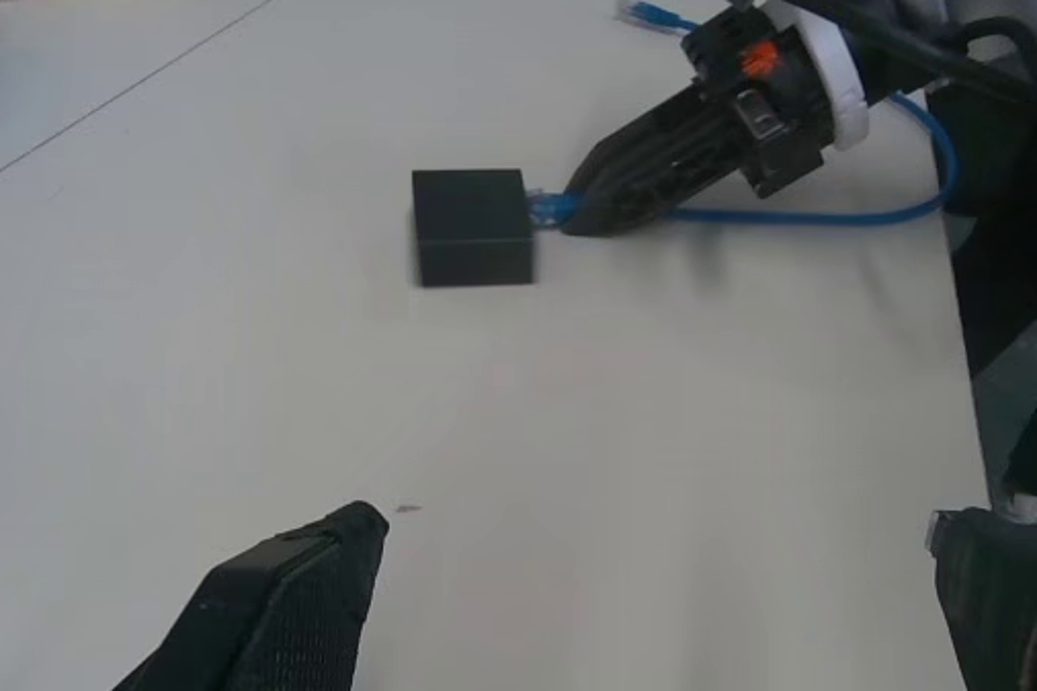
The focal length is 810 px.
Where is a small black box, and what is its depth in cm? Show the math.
Pixel: (472, 212)
Endpoints: (417, 228), (531, 228)
Apparent size = 531 - 417 = 114 px
Physical size ≈ 4.0 cm
Depth = focal length · physical size / apparent size = 810 · 4.0 / 114 = 28.4 cm
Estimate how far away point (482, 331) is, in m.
0.268
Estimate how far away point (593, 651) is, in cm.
19.5
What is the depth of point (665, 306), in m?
0.286
